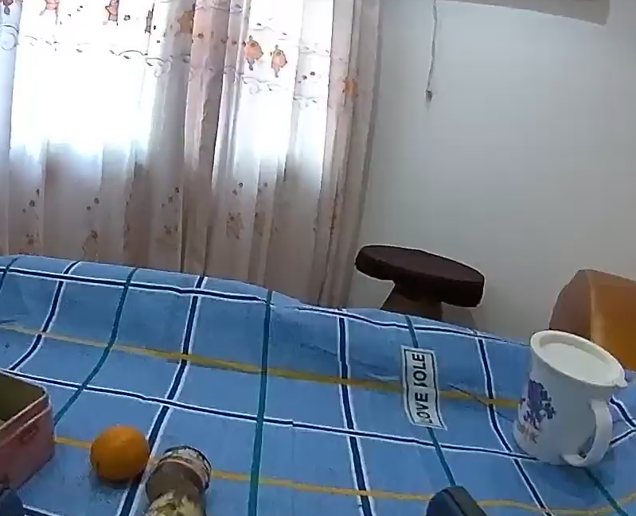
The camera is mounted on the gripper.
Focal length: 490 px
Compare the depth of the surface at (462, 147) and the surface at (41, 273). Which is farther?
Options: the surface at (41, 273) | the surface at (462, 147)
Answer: the surface at (462, 147)
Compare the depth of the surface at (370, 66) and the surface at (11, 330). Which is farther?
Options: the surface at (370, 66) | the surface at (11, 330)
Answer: the surface at (370, 66)
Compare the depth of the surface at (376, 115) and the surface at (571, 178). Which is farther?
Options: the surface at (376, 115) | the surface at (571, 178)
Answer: the surface at (376, 115)
